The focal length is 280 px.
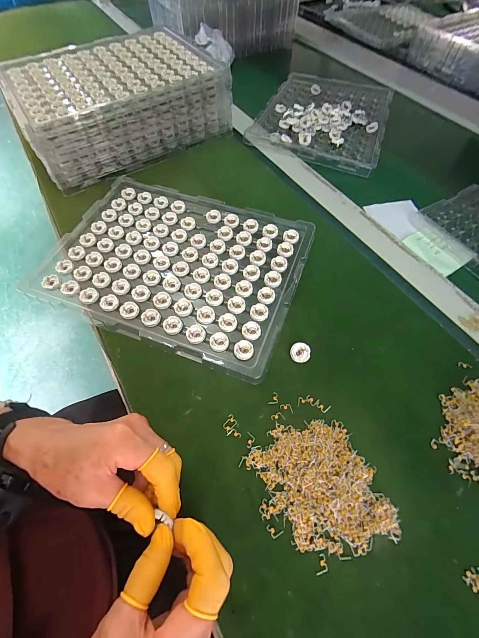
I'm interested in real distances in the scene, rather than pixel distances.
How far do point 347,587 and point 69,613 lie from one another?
0.254 m

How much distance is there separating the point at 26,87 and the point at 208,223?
381 mm

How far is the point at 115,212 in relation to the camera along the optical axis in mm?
447

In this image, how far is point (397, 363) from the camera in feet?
1.078

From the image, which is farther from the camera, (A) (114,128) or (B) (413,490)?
(A) (114,128)

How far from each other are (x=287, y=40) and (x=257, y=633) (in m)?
1.220

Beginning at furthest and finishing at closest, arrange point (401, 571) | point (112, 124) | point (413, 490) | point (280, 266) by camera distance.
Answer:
point (112, 124) → point (280, 266) → point (413, 490) → point (401, 571)

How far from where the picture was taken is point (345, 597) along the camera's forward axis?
233 millimetres

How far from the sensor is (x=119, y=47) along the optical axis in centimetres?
52.1

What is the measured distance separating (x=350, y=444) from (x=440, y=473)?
3.41 inches

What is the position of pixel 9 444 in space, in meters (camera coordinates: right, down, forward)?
(-0.193, 0.106, 0.234)

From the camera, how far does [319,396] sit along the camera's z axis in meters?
0.311

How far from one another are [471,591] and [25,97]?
0.821 m

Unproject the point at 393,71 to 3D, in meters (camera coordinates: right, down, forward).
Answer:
(0.433, -0.696, 0.781)

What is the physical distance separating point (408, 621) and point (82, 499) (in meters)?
0.278

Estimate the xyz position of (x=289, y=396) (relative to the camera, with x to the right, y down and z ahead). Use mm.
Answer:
(56, 87, 312)

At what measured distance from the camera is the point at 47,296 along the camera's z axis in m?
0.368

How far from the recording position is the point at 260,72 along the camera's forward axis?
2.646 ft

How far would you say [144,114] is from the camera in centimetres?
46.4

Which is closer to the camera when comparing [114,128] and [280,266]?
[280,266]

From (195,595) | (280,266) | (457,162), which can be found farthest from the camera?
(457,162)

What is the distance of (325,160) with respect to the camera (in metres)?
0.522

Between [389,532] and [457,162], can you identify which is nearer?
[389,532]
